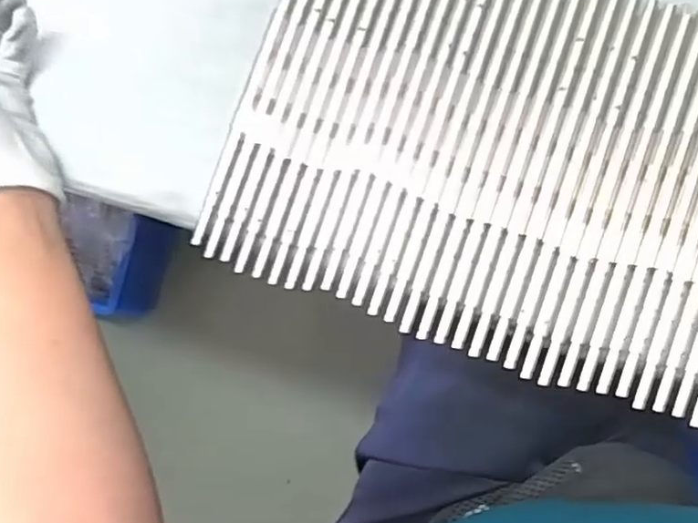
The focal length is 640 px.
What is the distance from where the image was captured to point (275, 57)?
1.302 feet

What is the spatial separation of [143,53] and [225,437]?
84.8 cm

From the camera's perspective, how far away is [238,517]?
1140mm

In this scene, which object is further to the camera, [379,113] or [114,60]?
[114,60]

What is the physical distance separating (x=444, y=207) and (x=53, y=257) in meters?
0.214

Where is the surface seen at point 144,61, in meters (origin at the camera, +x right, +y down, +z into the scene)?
(-0.115, -0.117, 0.440)

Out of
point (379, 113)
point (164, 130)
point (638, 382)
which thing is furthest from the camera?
point (164, 130)

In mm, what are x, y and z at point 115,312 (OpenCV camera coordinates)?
(-363, 91, 1147)

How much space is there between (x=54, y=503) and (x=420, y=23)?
304 millimetres

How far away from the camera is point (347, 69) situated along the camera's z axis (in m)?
0.383

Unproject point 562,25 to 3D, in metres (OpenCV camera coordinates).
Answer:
(0.118, -0.127, 0.347)

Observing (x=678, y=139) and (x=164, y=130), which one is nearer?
(x=678, y=139)

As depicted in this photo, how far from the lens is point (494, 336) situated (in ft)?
1.079

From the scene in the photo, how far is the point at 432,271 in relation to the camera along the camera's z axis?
0.346 meters

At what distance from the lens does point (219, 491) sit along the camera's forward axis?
1.148 m

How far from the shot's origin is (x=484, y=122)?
351mm

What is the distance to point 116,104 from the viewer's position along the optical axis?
438 mm

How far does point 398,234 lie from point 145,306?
887 millimetres

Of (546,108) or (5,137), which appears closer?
(546,108)

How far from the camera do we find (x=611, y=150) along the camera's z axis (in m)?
0.325

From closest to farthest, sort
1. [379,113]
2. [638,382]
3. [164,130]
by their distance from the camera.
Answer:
[638,382], [379,113], [164,130]

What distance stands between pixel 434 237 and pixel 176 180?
16.3 cm

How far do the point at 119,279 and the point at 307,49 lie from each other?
33.29 inches
